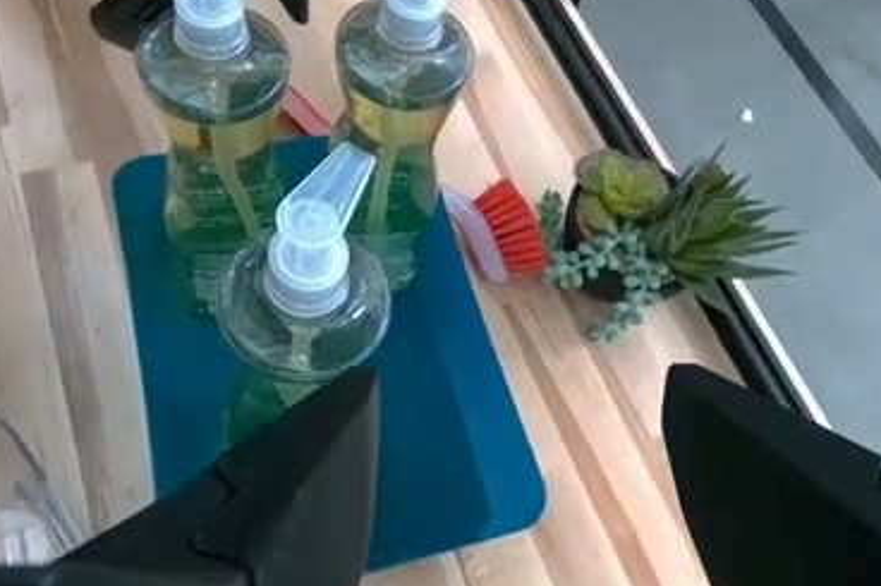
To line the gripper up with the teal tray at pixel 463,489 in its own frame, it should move 1.0 cm to the left and 22.7 cm down.
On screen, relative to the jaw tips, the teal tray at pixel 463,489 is lower.
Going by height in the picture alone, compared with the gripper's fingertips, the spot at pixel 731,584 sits lower.
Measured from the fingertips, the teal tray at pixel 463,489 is 35.9 cm away.
